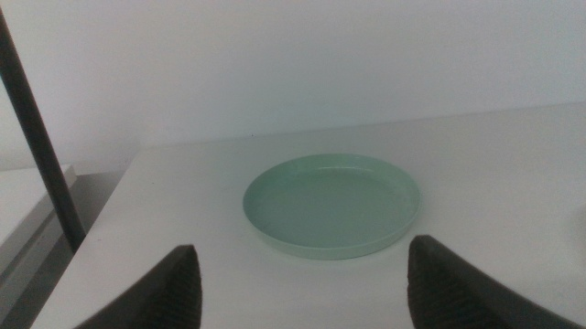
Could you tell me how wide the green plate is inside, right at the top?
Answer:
about 19.1 centimeters
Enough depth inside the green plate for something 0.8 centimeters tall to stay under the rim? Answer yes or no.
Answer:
yes
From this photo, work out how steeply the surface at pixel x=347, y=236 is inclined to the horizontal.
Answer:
about 0 degrees
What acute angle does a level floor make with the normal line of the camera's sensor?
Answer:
about 26 degrees
